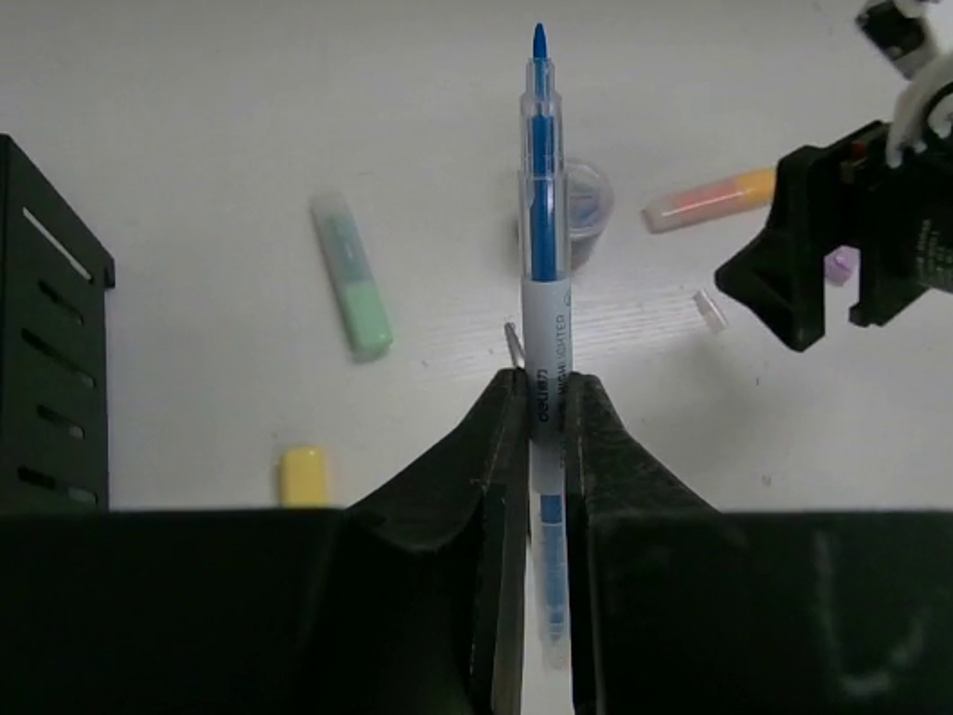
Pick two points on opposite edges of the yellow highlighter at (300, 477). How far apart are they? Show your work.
Physical span ≈ 2.6 cm
Edge pixels: (278, 477), (326, 477)
Span in the image = 326 - 278 = 48 px
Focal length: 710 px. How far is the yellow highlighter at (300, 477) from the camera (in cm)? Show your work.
Depth = focal length · physical span / span in the image = 710 · 2.6 / 48 = 38.5 cm
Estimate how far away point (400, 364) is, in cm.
44.9
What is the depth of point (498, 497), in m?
0.082
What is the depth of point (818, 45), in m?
0.650
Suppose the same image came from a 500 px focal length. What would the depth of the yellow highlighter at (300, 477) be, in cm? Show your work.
Depth = focal length · physical span / span in the image = 500 · 2.6 / 48 = 27.1 cm
